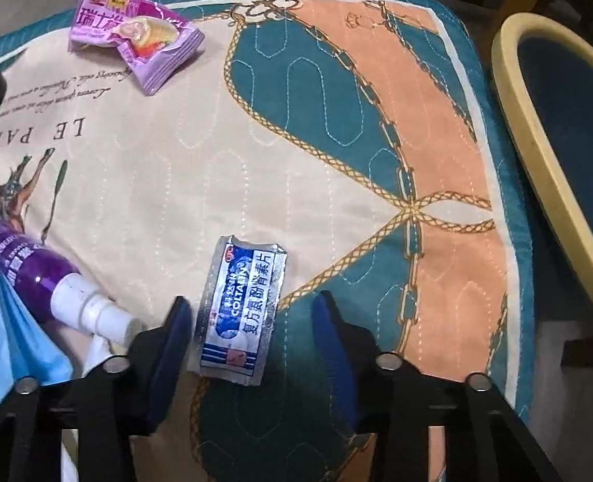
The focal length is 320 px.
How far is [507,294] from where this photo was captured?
0.417ft

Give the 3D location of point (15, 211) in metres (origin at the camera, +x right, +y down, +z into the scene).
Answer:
(-0.165, -0.015, 0.135)

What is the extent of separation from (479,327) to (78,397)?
0.15m

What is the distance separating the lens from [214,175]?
5.72 inches

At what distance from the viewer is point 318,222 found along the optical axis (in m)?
0.14

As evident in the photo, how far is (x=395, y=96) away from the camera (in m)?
0.16

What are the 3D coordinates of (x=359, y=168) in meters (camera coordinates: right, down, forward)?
(0.030, -0.034, 0.146)

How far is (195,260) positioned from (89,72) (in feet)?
0.53

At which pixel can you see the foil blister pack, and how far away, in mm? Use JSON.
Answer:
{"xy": [241, 307], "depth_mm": 120}

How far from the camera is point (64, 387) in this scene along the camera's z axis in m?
0.06

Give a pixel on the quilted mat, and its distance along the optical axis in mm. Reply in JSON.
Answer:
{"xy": [202, 151], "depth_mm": 149}

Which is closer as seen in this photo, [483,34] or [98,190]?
[98,190]

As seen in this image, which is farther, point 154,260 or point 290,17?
point 290,17

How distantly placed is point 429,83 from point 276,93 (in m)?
0.09

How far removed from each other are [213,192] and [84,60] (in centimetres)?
15.7

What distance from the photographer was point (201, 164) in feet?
0.48

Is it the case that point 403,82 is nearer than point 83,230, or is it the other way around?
point 83,230

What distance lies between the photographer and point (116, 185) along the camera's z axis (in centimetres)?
14.3

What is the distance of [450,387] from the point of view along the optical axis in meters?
0.08
